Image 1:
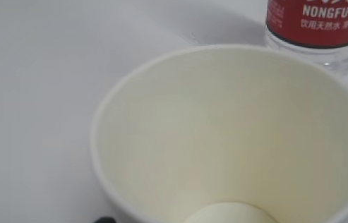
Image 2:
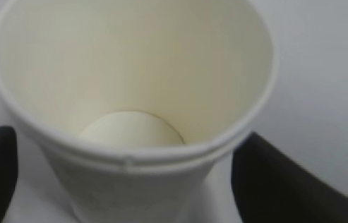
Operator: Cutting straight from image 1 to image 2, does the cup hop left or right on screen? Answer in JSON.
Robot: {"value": "left"}
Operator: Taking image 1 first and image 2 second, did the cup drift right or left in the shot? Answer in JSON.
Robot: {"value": "left"}
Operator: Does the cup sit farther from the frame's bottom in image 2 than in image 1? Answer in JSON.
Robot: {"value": "yes"}
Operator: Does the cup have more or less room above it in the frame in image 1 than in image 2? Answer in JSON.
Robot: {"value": "more"}
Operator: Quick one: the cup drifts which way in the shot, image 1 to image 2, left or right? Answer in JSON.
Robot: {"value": "left"}
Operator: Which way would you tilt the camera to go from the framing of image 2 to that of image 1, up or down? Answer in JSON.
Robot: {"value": "up"}
